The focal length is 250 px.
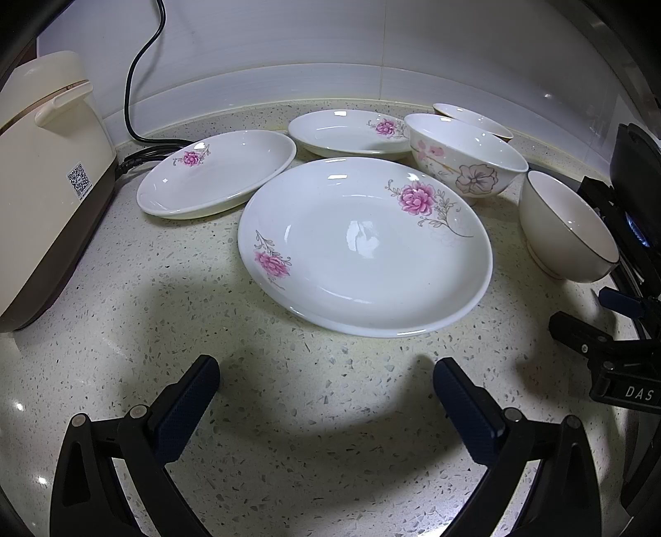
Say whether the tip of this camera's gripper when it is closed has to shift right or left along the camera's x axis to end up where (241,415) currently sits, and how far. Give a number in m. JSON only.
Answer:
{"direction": "left", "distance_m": 0.037}

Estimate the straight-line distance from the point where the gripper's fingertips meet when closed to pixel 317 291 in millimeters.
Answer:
31

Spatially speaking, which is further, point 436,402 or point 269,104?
point 269,104

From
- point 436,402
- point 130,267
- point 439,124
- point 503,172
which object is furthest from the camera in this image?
point 439,124

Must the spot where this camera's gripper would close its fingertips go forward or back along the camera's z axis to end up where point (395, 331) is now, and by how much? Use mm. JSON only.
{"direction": "back", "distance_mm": 33}

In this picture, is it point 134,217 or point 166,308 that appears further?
point 134,217

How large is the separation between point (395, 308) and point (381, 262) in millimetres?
34

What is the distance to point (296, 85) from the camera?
0.247 meters

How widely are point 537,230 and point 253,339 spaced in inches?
7.55

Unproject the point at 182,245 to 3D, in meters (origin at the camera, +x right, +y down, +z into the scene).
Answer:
(-0.104, -0.028, 0.162)

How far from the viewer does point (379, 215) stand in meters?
0.173

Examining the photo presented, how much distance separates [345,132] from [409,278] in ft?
0.766

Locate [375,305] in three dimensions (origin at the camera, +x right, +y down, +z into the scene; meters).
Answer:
(0.027, 0.012, 0.130)

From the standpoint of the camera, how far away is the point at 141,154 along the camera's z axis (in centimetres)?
21.9

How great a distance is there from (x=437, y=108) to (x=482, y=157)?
0.297 ft

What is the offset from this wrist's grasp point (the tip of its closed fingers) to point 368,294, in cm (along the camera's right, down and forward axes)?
(2.4, -2.9, 0.5)

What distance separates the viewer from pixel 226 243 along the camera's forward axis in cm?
16.2

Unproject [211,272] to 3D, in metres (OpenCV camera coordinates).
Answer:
(-0.071, -0.007, 0.147)

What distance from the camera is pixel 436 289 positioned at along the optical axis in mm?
134

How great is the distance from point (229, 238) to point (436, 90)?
1.132 feet

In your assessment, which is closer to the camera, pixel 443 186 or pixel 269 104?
pixel 443 186

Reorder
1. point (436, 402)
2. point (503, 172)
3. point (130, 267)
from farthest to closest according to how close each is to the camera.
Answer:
point (130, 267), point (503, 172), point (436, 402)

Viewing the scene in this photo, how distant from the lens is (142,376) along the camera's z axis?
0.344 feet

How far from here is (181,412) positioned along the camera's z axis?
0.070 m

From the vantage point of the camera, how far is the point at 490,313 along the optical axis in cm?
13.0

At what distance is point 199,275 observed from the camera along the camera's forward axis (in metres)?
0.146

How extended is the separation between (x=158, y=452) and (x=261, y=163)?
249 mm
